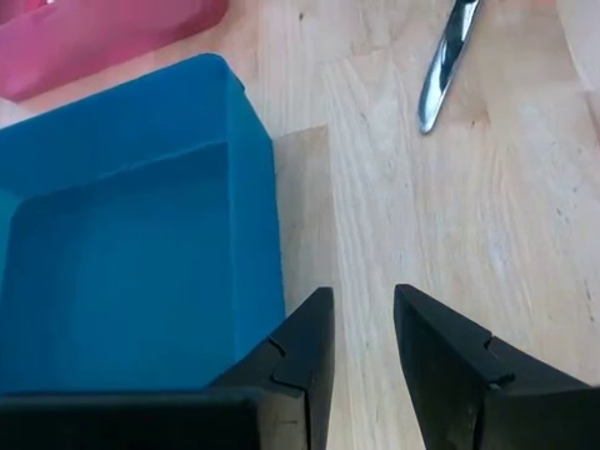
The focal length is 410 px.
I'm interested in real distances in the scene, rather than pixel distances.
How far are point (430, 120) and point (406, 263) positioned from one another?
84 mm

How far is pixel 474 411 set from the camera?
59 mm

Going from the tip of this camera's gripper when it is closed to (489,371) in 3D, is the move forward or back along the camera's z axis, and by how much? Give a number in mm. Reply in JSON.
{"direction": "back", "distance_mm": 49}

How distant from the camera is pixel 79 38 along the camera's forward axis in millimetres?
319

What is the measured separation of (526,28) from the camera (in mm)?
224

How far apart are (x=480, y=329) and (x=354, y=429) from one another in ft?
0.49

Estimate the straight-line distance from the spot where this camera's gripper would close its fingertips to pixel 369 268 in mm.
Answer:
114

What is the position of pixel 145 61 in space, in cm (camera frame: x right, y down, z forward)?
(-12.7, -13.5, 34.1)

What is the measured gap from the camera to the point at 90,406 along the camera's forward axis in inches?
1.42

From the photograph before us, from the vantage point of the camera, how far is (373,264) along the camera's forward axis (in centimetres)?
22.0

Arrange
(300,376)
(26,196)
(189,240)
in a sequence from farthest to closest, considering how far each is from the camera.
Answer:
(26,196) → (189,240) → (300,376)

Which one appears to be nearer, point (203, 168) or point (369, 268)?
point (369, 268)

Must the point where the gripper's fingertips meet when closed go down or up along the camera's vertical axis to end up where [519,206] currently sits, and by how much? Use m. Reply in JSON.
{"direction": "up", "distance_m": 0.029}

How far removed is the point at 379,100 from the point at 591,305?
15.8cm

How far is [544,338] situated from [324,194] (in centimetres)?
13.7

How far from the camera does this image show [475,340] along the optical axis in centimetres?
7.1

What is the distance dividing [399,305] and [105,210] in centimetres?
27.0

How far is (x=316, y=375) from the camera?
2.64 inches

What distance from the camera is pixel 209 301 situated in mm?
252

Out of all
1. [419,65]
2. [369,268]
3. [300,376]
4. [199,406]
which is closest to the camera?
[199,406]

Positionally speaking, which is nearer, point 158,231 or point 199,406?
point 199,406

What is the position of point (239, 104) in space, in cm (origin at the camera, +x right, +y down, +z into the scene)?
(-3.2, -6.5, 22.0)

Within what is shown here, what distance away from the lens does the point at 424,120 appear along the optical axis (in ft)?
0.76

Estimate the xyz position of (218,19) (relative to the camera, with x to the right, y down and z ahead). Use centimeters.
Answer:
(-6.4, -16.1, 32.1)

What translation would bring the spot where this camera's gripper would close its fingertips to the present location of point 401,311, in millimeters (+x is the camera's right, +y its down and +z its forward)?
(8, 0, -14)

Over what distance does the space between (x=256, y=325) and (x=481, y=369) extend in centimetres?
13.6

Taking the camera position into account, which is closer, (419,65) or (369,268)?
(369,268)
